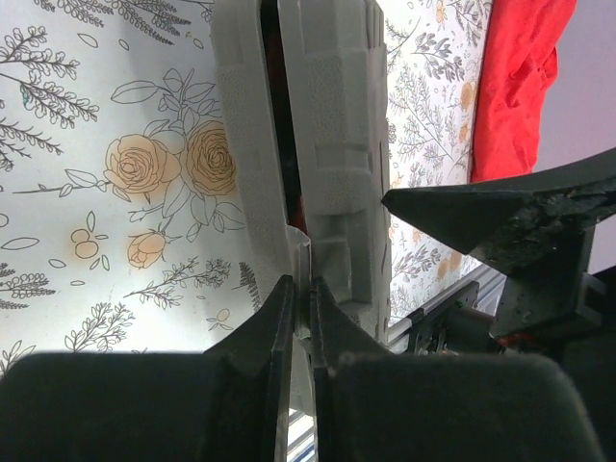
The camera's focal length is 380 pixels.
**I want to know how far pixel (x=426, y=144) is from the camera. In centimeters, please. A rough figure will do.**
36 centimeters.

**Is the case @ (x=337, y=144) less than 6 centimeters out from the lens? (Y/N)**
N.

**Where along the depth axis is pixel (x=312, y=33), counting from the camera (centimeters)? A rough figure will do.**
11 centimeters.

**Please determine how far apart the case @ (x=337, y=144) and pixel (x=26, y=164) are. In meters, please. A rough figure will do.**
0.11 meters.

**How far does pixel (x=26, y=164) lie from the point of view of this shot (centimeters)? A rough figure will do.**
14 centimeters.

